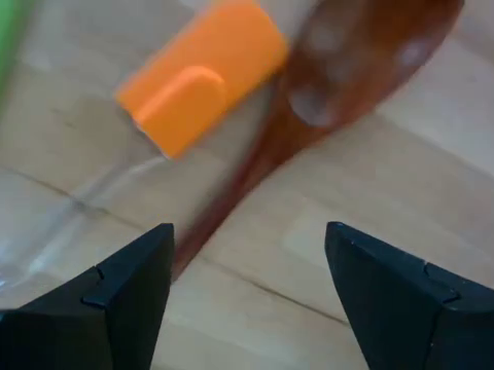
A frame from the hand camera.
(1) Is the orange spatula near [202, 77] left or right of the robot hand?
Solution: Going by the photo, left.
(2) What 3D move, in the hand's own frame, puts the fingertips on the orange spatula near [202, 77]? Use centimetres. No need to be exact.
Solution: The gripper should go 2 centimetres left, 5 centimetres up and 3 centimetres forward.
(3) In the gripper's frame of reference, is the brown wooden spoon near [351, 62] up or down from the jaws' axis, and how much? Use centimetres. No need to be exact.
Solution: It's 5 centimetres up.
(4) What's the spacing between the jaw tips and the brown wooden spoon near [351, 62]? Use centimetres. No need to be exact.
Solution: Close to 7 centimetres.
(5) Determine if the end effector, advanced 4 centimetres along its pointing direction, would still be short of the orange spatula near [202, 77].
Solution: No
